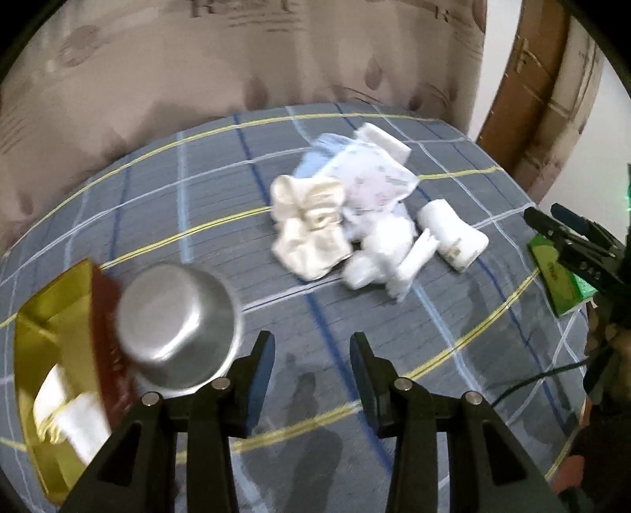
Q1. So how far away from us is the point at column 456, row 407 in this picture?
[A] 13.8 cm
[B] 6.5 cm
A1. B

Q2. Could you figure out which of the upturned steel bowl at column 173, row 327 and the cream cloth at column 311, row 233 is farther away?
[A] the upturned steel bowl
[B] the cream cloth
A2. B

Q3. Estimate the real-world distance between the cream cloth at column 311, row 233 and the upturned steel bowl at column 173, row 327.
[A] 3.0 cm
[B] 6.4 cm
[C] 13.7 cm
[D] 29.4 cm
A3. C

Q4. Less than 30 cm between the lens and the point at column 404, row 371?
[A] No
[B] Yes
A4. B

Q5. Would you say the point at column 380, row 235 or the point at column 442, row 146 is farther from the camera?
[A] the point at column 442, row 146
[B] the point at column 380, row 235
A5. A

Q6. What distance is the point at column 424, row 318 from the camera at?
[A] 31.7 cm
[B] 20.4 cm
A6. B

